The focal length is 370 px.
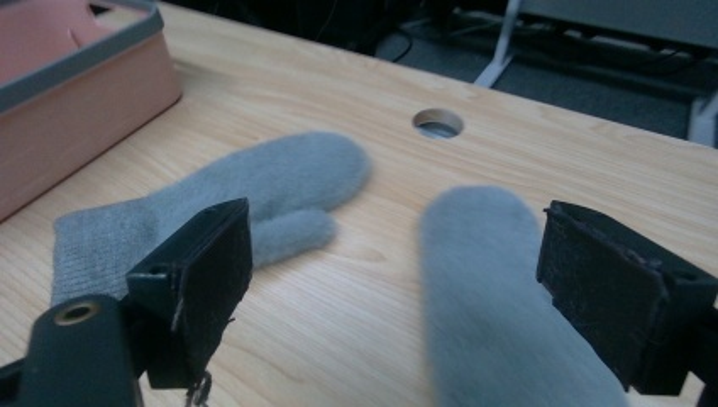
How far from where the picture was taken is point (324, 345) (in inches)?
8.61

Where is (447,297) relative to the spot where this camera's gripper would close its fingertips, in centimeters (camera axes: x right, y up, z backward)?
(4.3, -4.8, -10.0)

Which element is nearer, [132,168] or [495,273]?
[495,273]

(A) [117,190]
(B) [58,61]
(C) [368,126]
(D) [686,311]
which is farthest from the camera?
(C) [368,126]

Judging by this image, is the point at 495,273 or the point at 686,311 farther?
the point at 495,273

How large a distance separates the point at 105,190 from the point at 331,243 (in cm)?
20.0

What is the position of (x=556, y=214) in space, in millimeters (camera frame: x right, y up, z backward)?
(47, -3, -87)

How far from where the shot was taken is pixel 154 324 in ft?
0.209

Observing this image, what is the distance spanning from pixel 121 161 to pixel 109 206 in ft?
0.318

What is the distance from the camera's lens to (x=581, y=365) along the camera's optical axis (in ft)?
0.609

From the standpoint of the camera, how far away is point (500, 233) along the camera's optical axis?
0.768 feet

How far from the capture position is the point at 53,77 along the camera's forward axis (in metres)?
0.272

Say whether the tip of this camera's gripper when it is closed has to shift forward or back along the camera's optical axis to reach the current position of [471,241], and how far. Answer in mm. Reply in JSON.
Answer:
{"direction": "forward", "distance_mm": 116}

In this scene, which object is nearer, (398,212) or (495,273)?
(495,273)

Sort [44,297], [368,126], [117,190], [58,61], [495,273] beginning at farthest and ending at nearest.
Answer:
[368,126], [117,190], [58,61], [44,297], [495,273]

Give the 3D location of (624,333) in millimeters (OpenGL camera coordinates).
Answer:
(50, -24, -69)

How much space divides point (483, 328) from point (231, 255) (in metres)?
0.160

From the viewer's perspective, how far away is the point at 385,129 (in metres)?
0.356

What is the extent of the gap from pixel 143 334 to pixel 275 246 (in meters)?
0.182

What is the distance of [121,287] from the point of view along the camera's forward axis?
0.700ft

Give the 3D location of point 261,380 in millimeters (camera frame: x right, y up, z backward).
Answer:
(-54, -100, -206)

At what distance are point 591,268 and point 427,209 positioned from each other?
199 millimetres

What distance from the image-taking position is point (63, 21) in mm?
416

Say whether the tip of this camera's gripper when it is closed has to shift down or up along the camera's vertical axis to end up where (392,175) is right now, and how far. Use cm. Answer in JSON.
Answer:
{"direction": "up", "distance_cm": 3.0}

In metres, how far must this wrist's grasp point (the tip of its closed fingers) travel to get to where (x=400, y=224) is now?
0.168

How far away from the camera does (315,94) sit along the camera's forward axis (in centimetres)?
40.1

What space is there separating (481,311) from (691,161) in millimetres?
271
